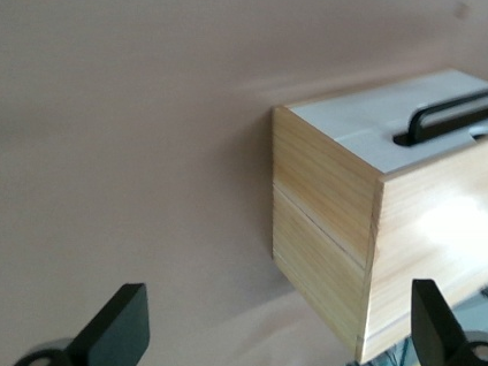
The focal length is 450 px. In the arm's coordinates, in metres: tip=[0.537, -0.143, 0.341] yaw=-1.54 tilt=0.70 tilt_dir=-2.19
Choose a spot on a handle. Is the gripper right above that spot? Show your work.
Handle: at (458, 101)
Spot straight below the gripper: (94, 49)
Offset right in the picture ≈ 0.354 m
Offset up in the picture ≈ -0.096 m
Picture right, in the arm's axes = (cos(yaw), sin(yaw)) = (cos(-1.54), sin(-1.54)) = (0.031, -1.000)
Picture up, in the arm's axes = (-sin(yaw), cos(yaw)) = (1.000, 0.031)
Move = offset right × picture right + offset up × picture up = 0.354 × (0.031, -1.000) + (-0.096) × (1.000, 0.031) = (-0.085, -0.357) m
New position = tip + move = (0.537, -0.143) + (-0.085, -0.357) = (0.452, -0.500) m
Distance to move = √((-0.085)² + (-0.357)²) = 0.367 m
Lined up (within 0.02 m)? 0.367 ≥ 0.02, so no
